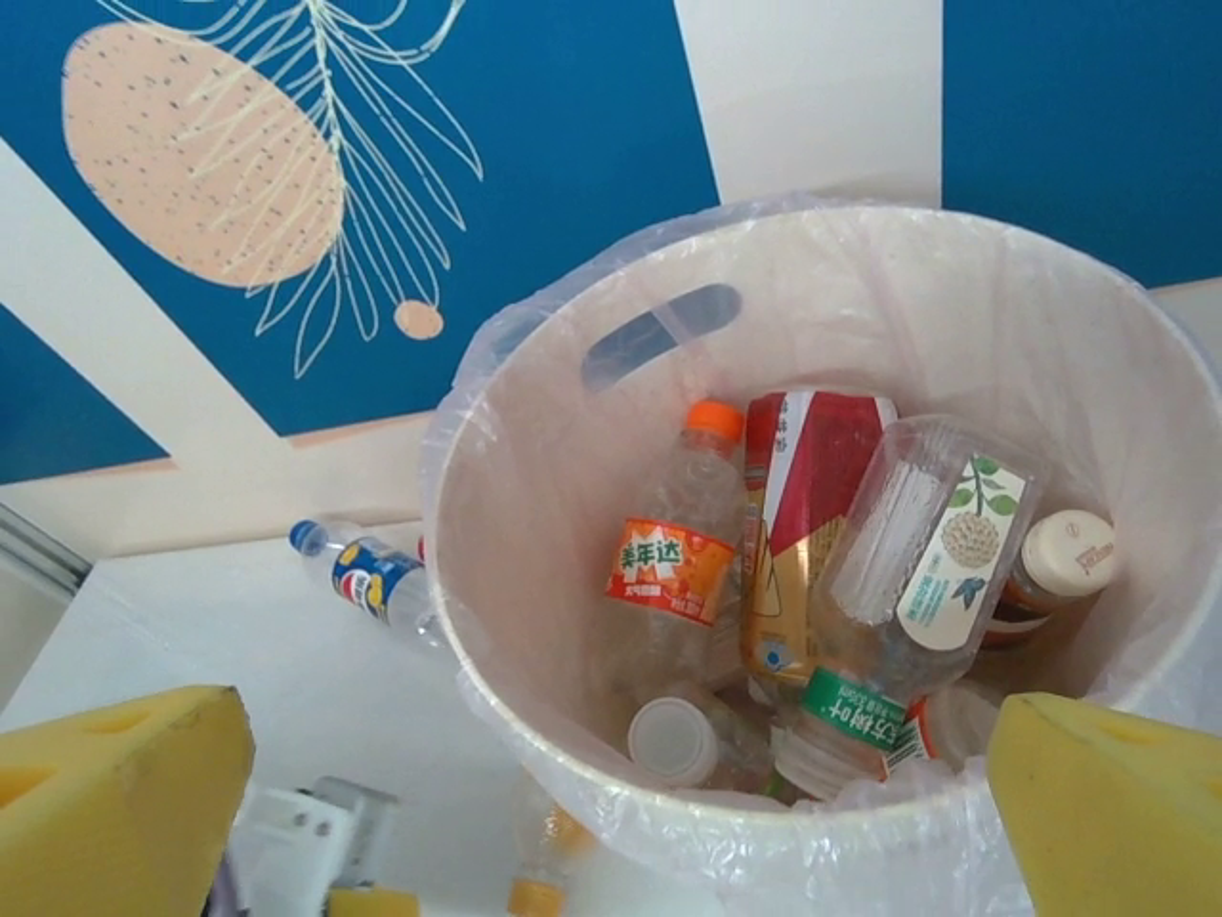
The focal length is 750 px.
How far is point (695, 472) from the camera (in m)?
0.381
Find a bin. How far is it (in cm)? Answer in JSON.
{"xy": [969, 316], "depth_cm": 32.6}
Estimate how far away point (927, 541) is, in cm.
29.6
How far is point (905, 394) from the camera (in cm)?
38.0
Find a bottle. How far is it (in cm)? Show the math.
Pixel: (909, 583)
Edge pixels: (822, 579), (977, 648)
Span in pixels = sqrt((977 - 822)^2 + (648 - 579)^2) = 170 px
Real span: about 6.7 cm
Depth = focal length * real span / span in pixels = 750 * 6.7 / 170 = 29.6 cm
